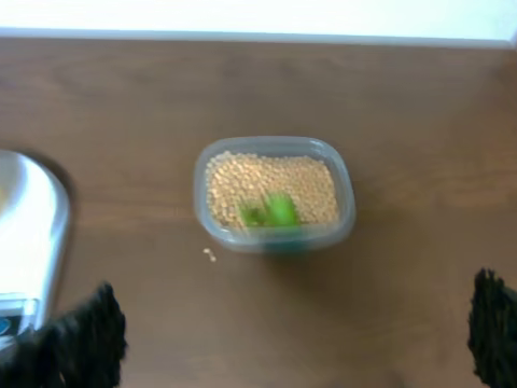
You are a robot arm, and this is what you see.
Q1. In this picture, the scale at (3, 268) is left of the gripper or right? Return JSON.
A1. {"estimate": "left"}

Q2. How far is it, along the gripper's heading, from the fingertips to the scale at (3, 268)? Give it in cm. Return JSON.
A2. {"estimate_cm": 19.9}

